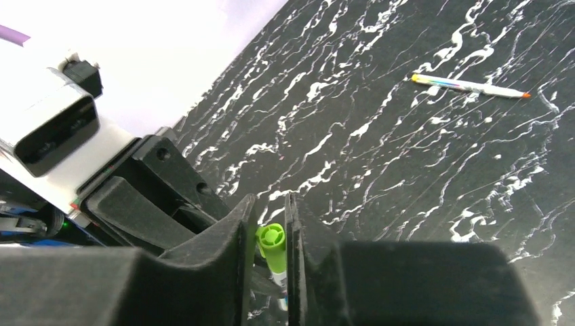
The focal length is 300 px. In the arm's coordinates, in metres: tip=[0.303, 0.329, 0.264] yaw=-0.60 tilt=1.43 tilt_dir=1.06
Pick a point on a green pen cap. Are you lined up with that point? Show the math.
Green pen cap: at (270, 234)
Where the gripper would land if lowered straight down: (386, 274)
Gap right in the image: about 0.006 m, after correcting for the viewing angle (in raw pixels, the point is left of the landing spot)
Gap up in the image: about -0.021 m, after correcting for the viewing angle (in raw pixels, the point is above the landing spot)
Image right, in the arm's axes = (cos(yaw), sin(yaw)) = (cos(-0.60), sin(-0.60)) = (0.825, -0.565)
Image up, in the arm's axes = (-sin(yaw), cos(yaw)) = (0.565, 0.825)
Move = gap right * image right + gap up * image up = 0.006 * (0.825, -0.565) + (-0.021) * (0.565, 0.825) = (-0.007, -0.021) m
Target = tip + move = (0.303, 0.329) + (-0.007, -0.021) = (0.296, 0.308) m
Length of the move = sqrt((-0.007)^2 + (-0.021)^2) = 0.022 m
Lined up (within 0.02 m)? 0.022 >= 0.02, so no
